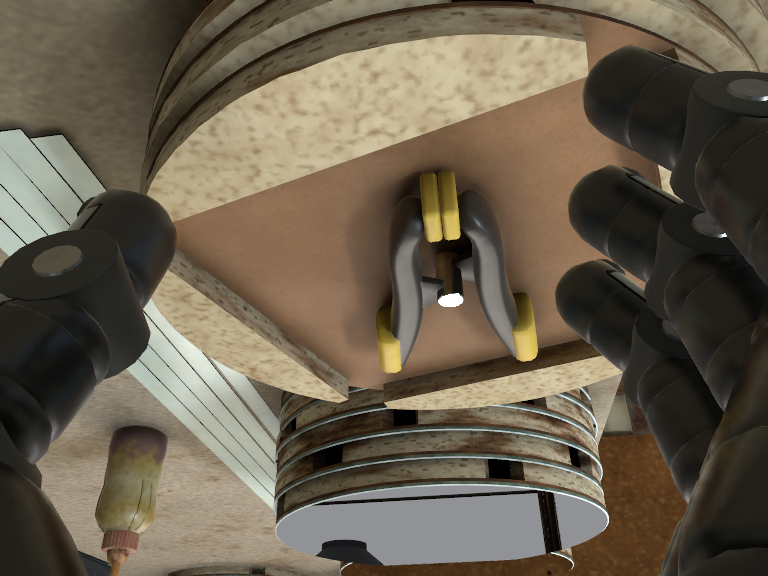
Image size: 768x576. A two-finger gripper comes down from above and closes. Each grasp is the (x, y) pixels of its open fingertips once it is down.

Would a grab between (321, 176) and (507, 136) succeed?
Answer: No

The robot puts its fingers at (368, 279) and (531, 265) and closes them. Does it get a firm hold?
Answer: Yes

